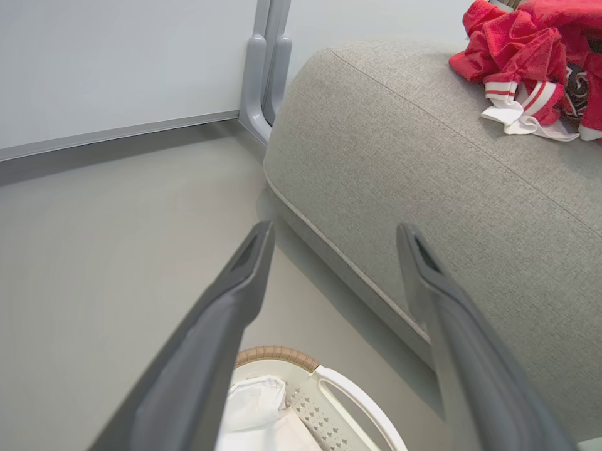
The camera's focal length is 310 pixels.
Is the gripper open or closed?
The gripper is open.

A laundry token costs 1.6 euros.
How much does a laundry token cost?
1.6 euros

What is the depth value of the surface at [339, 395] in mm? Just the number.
270

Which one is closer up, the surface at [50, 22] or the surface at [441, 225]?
surface at [441, 225]

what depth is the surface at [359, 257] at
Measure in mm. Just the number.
387

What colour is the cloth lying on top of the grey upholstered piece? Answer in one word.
Red

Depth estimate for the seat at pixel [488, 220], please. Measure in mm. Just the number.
275

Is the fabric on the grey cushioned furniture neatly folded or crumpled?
The fabric is crumpled in a loose heap.

